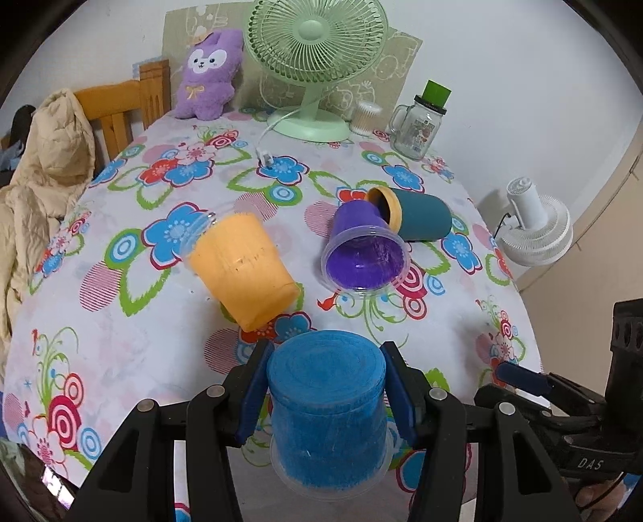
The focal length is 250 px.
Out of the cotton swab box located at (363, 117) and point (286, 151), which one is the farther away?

The cotton swab box located at (363, 117)

